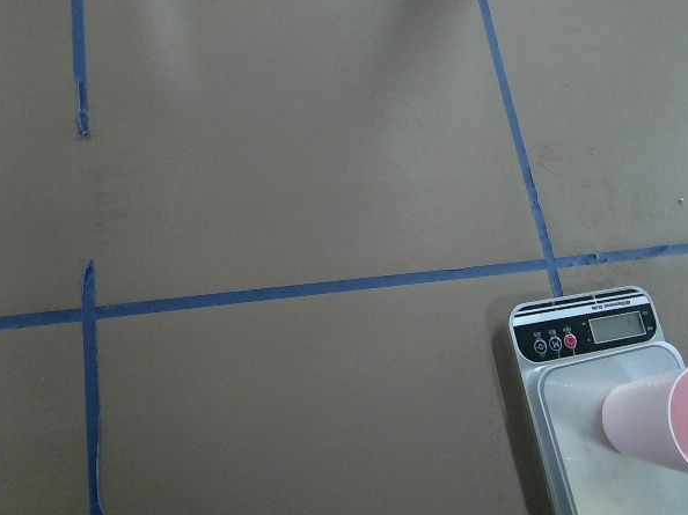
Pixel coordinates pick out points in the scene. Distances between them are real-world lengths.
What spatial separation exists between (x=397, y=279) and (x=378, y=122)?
0.153 metres

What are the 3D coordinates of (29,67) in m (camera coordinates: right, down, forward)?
(-0.267, -0.161, 0.455)

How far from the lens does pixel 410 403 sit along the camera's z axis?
0.444m

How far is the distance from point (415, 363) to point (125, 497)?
0.794ft

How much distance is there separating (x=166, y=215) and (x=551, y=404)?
0.349 meters

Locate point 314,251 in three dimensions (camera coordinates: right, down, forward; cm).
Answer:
(-2.5, -0.5, 46.3)

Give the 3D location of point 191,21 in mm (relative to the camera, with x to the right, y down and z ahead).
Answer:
(-141, -218, 498)

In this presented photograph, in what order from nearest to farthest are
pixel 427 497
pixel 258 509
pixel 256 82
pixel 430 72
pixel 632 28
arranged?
1. pixel 258 509
2. pixel 427 497
3. pixel 256 82
4. pixel 430 72
5. pixel 632 28

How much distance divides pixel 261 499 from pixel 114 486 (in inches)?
4.16

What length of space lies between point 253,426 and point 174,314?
10.7 cm

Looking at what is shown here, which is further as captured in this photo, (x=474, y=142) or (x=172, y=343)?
(x=474, y=142)

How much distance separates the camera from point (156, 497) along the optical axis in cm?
38.8

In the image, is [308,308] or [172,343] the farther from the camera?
[308,308]

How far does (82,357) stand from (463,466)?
12.26 inches

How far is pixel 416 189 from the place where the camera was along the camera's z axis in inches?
19.64

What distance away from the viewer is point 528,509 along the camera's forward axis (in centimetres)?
44.1

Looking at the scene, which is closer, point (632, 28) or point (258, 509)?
point (258, 509)

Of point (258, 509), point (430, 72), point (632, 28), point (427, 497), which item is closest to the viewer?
point (258, 509)

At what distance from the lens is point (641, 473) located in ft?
1.417

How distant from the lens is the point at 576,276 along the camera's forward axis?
1.669 ft

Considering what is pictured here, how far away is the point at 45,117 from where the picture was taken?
0.446 m

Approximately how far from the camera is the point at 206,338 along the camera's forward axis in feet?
1.393

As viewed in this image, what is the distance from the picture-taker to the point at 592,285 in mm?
510
